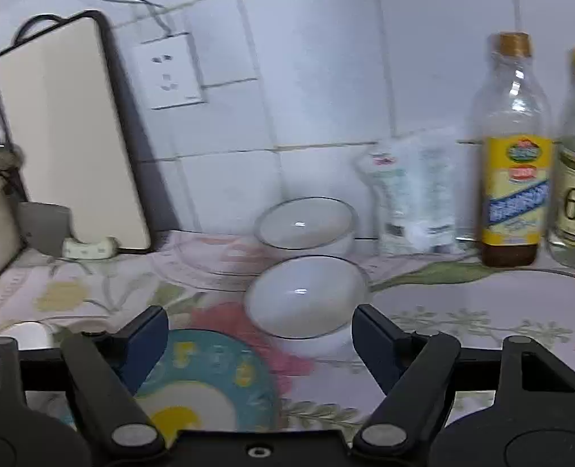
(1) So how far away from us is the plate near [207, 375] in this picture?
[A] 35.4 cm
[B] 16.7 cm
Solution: A
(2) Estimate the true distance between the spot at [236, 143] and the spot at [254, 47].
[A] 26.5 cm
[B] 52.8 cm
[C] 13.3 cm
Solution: C
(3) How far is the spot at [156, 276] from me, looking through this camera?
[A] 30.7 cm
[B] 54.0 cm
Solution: B
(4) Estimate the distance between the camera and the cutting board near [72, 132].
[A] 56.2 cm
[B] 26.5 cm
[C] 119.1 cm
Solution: A
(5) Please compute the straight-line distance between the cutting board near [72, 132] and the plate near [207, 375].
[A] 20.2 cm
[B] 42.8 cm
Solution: B
